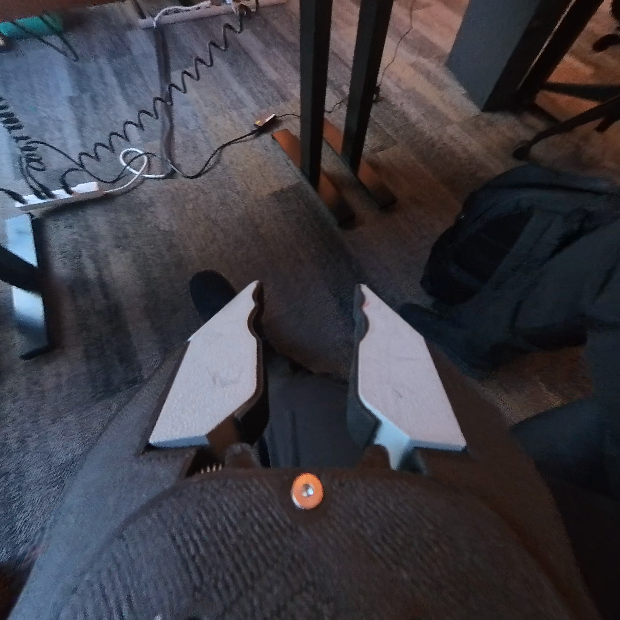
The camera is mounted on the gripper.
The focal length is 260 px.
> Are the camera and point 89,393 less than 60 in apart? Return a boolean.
True
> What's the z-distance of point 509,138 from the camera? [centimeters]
119.1 cm.
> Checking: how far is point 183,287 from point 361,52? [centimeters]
89.6 cm.
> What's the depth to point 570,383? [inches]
30.0 in.
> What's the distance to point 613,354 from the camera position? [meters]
0.257 m.
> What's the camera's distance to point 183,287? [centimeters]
85.7 cm.
